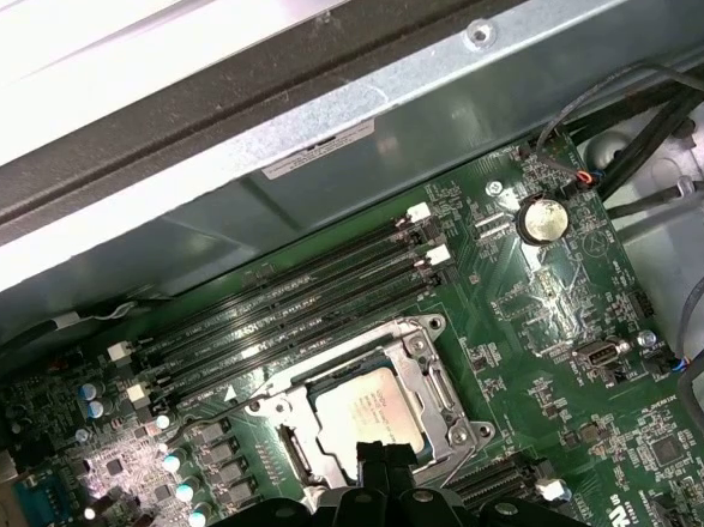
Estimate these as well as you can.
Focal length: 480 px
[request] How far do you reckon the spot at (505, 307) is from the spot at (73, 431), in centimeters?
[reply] 21.6 centimeters.
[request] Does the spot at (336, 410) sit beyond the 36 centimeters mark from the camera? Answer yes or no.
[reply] No.
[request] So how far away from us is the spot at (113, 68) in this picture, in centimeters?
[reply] 25.2 centimeters.
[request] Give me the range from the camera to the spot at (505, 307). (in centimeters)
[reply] 22.2 centimeters.
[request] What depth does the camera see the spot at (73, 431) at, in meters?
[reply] 0.226 meters.
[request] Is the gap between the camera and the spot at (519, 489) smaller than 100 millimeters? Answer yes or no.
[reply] No.
